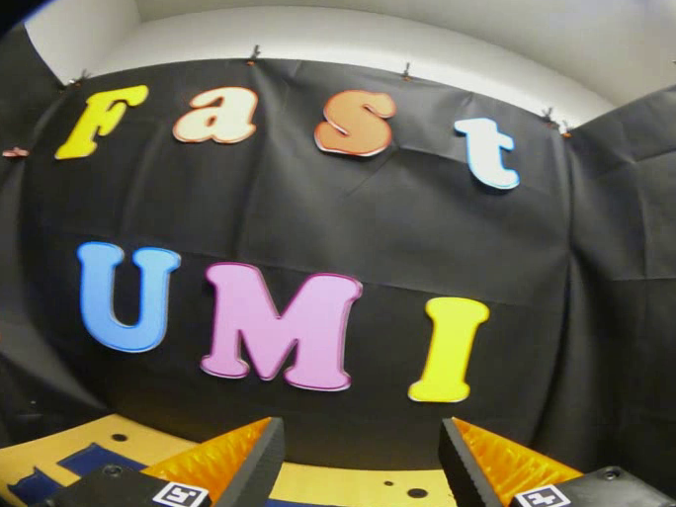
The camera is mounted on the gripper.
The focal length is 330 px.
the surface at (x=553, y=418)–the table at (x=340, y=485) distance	64.3 centimeters
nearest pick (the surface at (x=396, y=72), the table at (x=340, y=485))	the table at (x=340, y=485)
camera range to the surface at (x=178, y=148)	76.9 centimeters
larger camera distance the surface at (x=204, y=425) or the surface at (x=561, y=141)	the surface at (x=561, y=141)
